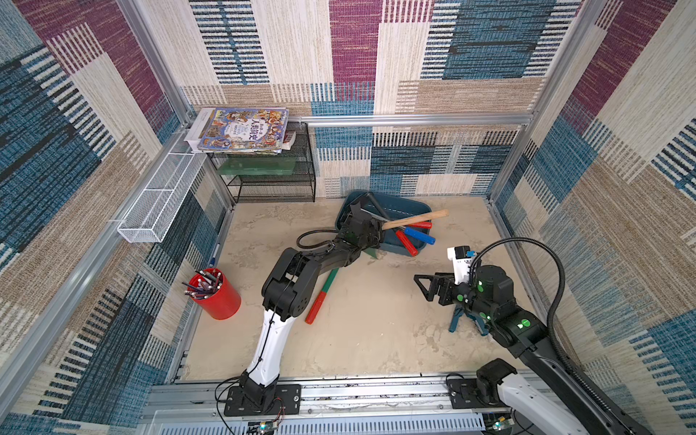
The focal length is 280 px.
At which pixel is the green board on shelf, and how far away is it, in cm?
(271, 166), 102.4 cm
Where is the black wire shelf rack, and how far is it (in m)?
(287, 176), 1.173 m
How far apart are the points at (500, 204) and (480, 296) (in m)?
0.788
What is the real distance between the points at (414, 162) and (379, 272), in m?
0.477
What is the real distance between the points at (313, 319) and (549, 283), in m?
0.807
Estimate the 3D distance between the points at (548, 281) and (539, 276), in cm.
4.1
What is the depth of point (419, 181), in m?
1.216
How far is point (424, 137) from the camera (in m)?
1.054
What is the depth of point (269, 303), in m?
0.599
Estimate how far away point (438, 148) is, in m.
1.087
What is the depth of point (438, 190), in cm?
125.5
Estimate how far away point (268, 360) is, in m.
0.620
